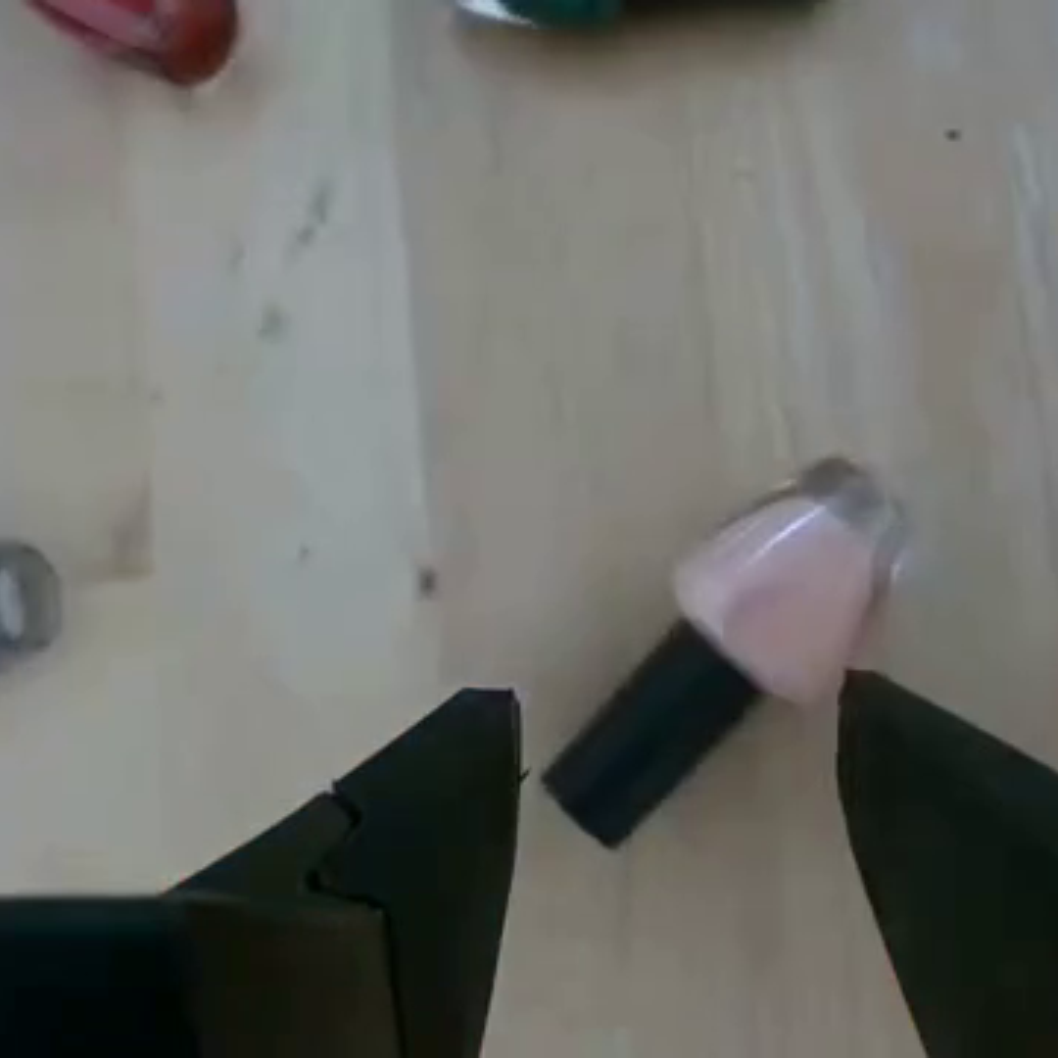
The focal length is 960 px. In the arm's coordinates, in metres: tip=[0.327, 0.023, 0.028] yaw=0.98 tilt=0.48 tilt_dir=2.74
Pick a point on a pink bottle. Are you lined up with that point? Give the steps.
Pink bottle: pixel (733, 639)
Going straight down, the gripper lands at: (676, 697)
Error right in the picture ≈ 0.007 m
Error up in the picture ≈ 0.007 m
Picture right, in the arm's axes = (cos(yaw), sin(yaw)) = (cos(0.98), sin(0.98)) = (0.557, 0.830)
Picture up, in the arm's axes = (-sin(yaw), cos(yaw)) = (-0.830, 0.557)
Move = error right * picture right + error up * picture up = 0.007 * (0.557, 0.830) + 0.007 * (-0.830, 0.557) = (-0.002, 0.010) m
New position = tip + move = (0.327, 0.023) + (-0.002, 0.010) = (0.325, 0.033) m
Distance to move = sqrt((-0.002)^2 + 0.010^2) = 0.010 m
Lined up (within 0.02 m)? 0.010 < 0.02, so yes
